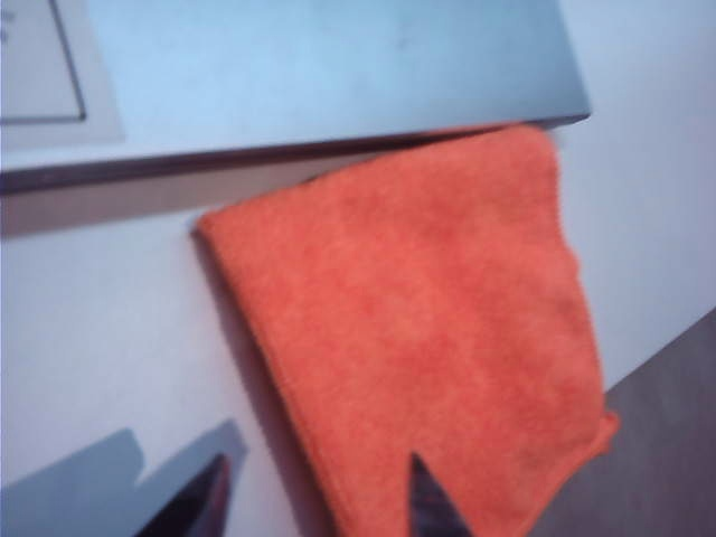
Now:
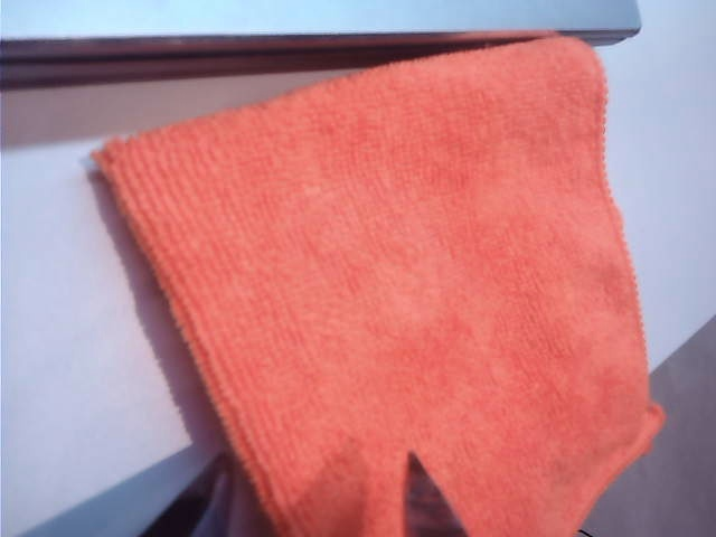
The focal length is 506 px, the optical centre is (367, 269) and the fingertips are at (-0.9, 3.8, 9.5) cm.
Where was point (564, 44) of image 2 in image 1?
[523, 133]
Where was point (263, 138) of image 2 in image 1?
[307, 207]
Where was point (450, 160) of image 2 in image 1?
[439, 220]
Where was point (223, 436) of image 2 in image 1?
[282, 411]
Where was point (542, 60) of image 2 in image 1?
[506, 147]
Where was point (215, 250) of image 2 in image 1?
[277, 285]
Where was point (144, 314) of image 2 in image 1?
[225, 327]
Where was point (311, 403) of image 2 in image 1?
[341, 392]
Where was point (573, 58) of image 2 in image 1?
[530, 144]
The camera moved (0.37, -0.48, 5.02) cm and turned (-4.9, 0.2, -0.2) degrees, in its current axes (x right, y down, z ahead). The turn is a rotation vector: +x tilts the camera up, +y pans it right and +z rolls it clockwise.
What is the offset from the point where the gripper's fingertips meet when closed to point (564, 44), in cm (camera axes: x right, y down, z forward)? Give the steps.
In image 1: (523, 133)
Lens distortion: small
Without the rotation = (523, 133) rotated by (4.9, -0.2, 0.2) degrees = (526, 86)
Parallax in y = 86 - 44 = 42 px
Pixels from centre = 86 - 269 = -183 px
Depth = (focal length * move down - pixels from centre * move ahead) / parallax = (506 * (-0.48) - (-183) * 5.02) / 42 = (-242.88 - (-918.66)) / 42 = 675.78 / 42 = 16.1 cm
Right of the camera = (x - centre x) * depth / focal length = (564 - 367) * 16.1 / 506 = 6.3 cm
Down from the camera = (y - centre y) * depth / focal length = (44 - 269) * 16.1 / 506 = -7.2 cm
From the fingertips = (right, down, depth) - fingertips = (6.3, -7.2, 16.1) - (-0.9, 3.8, 9.5) = (7.2, -11.0, 6.6) cm
Between the fingers? no
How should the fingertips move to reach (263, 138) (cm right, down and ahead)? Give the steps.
In image 1: (307, 207)
Lens distortion: small
Without the rotation = (307, 207) rotated by (4.9, -0.2, 0.2) degrees = (305, 162)
Parallax in x = 305 - 263 = 42 px
Pixels from centre = 305 - 367 = -62 px
Depth = (focal length * move right - pixels from centre * move ahead) / parallax = (506 * 0.37 - (-62) * 5.02) / 42 = (187.22 - (-311.24)) / 42 = 498.46 / 42 = 11.9 cm
Right of the camera = (x - centre x) * depth / focal length = (263 - 367) * 11.9 / 506 = -2.4 cm
Down from the camera = (y - centre y) * depth / focal length = (138 - 269) * 11.9 / 506 = -3.1 cm
From the fingertips = (right, down, depth) - fingertips = (-2.4, -3.1, 11.9) - (-0.9, 3.8, 9.5) = (-1.5, -6.9, 2.4) cm
Between the fingers? no
